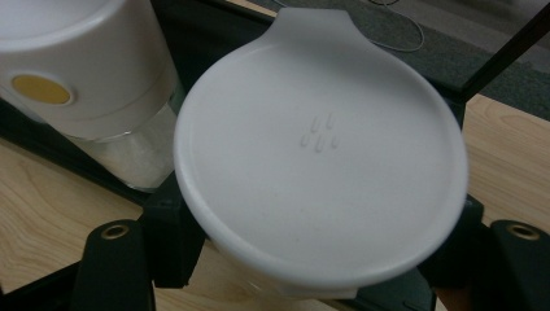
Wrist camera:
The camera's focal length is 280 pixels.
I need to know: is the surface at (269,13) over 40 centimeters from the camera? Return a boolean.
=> false
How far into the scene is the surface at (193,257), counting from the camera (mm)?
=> 79
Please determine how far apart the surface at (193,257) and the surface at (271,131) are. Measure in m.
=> 0.042
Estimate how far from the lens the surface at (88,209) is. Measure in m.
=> 0.192
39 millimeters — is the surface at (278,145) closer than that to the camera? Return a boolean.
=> false
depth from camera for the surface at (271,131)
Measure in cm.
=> 7.0
